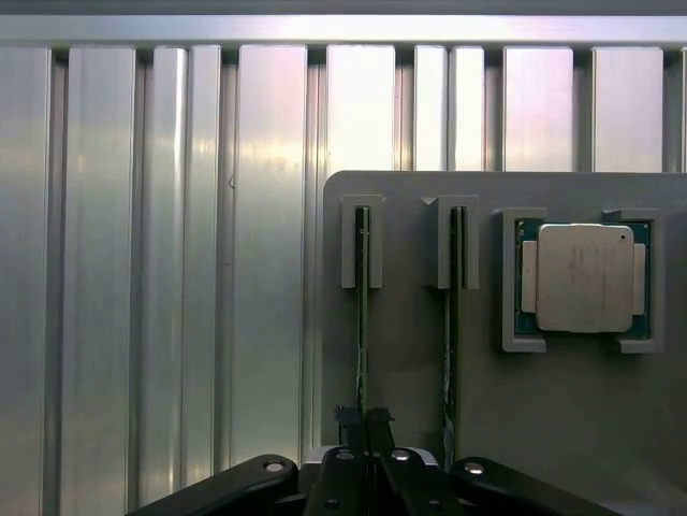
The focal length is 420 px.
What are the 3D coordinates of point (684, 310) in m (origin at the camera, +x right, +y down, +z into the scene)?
(0.145, 0.020, 0.177)

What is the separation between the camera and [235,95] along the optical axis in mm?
194

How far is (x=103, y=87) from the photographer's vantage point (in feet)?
0.632

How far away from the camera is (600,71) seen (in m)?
0.188

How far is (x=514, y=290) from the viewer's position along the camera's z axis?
0.557 ft

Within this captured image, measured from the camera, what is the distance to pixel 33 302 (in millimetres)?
192

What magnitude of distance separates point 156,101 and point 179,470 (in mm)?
169

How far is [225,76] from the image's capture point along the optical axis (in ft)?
0.637

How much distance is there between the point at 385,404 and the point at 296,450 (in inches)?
1.82

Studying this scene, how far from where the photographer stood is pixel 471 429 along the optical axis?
17.9 centimetres

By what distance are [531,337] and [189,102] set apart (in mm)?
181

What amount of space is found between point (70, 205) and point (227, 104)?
8.6 cm

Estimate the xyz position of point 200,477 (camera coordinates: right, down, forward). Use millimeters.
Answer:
(-64, 97, 189)

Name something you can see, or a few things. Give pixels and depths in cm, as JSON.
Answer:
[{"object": "bare slatted table", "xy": [160, 268], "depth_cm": 19.2}]

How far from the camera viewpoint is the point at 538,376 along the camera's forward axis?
0.178 m
